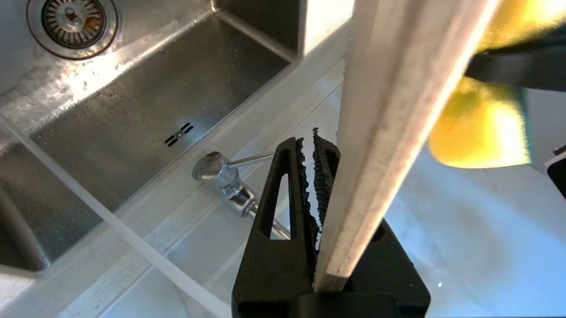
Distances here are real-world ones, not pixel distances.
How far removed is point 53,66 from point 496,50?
21.10 inches

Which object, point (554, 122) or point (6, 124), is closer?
point (6, 124)

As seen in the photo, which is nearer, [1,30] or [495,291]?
[1,30]

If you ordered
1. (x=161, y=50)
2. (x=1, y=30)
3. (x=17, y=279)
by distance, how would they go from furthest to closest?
(x=161, y=50) > (x=1, y=30) > (x=17, y=279)

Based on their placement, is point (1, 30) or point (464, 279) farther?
point (464, 279)

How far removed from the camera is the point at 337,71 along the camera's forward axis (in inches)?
26.60

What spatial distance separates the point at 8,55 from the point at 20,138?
0.130 m

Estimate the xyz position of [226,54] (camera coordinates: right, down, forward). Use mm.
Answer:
(-107, -194, 555)

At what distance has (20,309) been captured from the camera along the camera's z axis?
0.364 metres

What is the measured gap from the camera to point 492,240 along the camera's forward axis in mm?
515

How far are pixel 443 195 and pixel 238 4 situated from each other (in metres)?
0.516

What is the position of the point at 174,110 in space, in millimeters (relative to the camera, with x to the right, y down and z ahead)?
(-181, -81, 497)

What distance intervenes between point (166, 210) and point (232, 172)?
0.146 m

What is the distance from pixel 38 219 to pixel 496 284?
0.692 metres

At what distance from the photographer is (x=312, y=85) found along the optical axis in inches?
25.46

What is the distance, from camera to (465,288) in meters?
0.476

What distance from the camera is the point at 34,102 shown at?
440 millimetres

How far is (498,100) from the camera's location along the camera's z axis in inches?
5.19

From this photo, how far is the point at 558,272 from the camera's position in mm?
492

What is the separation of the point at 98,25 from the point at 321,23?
359 mm

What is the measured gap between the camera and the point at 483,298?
471 millimetres

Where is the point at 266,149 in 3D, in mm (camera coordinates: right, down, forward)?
(-33, -19, 575)

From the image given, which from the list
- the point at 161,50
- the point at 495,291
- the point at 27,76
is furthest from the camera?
the point at 161,50
